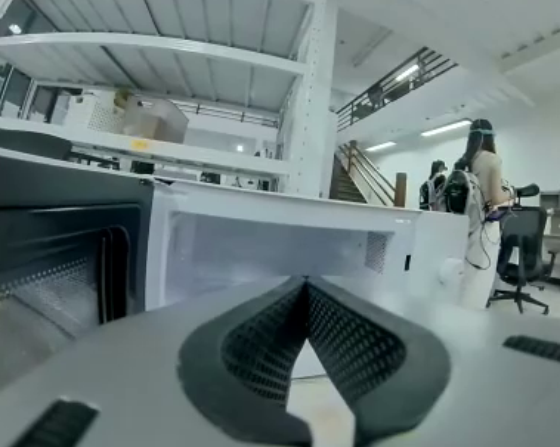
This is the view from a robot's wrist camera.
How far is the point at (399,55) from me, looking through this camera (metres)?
3.28
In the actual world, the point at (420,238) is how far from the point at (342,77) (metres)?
6.03
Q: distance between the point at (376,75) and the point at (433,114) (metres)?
1.83
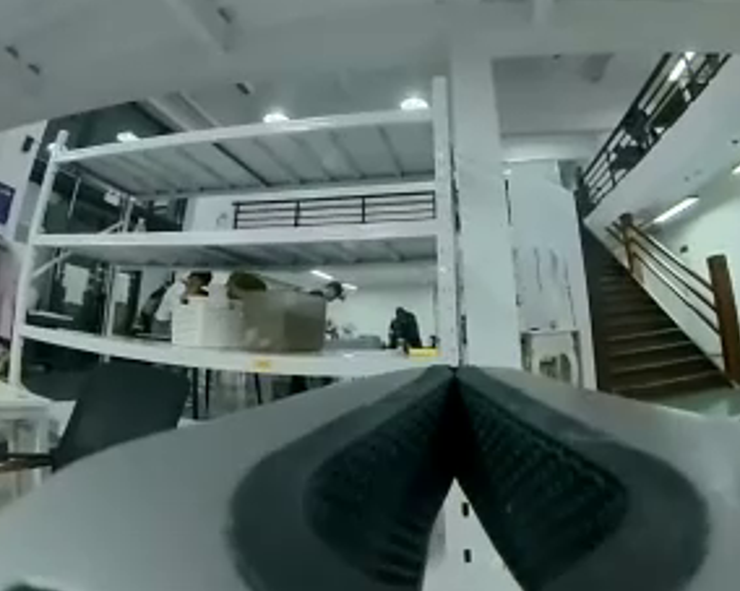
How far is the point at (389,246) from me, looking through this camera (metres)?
1.51
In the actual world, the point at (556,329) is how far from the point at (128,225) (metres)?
3.33
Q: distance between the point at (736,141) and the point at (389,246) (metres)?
4.41
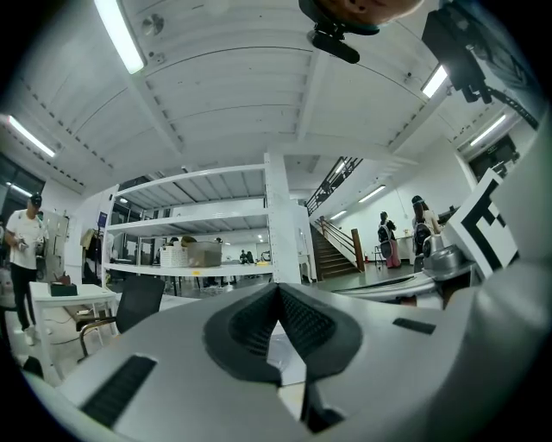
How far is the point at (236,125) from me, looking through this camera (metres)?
1.58
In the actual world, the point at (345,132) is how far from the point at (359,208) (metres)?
3.43
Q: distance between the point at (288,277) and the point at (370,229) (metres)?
4.13
